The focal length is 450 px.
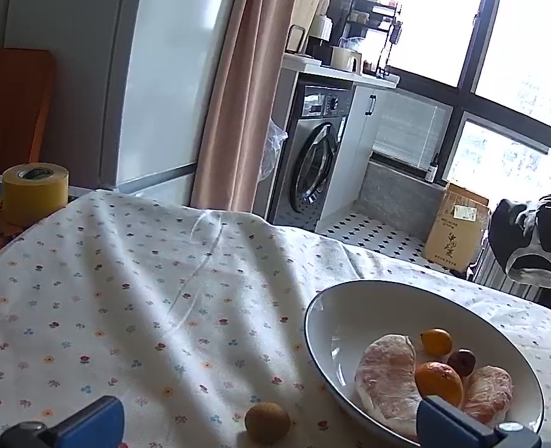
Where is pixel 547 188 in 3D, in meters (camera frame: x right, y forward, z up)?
(1.717, 2.449, 0.287)

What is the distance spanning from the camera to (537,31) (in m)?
2.180

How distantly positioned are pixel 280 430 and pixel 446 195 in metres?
2.373

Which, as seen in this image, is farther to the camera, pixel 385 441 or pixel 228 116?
pixel 228 116

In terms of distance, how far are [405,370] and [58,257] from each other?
315 millimetres

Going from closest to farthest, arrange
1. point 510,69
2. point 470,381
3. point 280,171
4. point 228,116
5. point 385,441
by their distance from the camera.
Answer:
point 385,441, point 470,381, point 228,116, point 280,171, point 510,69

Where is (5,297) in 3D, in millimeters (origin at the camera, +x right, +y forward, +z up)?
(-218, 307, -52)

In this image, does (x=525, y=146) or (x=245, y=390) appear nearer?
(x=245, y=390)

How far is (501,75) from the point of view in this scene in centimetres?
240.5

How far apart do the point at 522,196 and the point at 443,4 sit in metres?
1.334

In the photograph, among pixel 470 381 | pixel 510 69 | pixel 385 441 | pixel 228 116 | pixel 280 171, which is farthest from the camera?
pixel 510 69

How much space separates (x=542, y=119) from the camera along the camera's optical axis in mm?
2344

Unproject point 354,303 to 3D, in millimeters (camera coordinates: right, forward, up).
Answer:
(68, 375, -67)

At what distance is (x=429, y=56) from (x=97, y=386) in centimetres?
288.3

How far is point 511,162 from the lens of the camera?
255.1cm

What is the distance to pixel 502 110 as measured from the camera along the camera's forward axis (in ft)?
8.038

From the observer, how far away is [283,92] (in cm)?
160.9

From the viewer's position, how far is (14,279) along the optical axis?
329 millimetres

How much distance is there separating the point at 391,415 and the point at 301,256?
0.248 meters

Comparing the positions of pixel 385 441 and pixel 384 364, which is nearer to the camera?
pixel 385 441

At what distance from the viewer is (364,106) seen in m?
2.366

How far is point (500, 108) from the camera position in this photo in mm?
2453

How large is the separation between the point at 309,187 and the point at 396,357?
1.767 metres
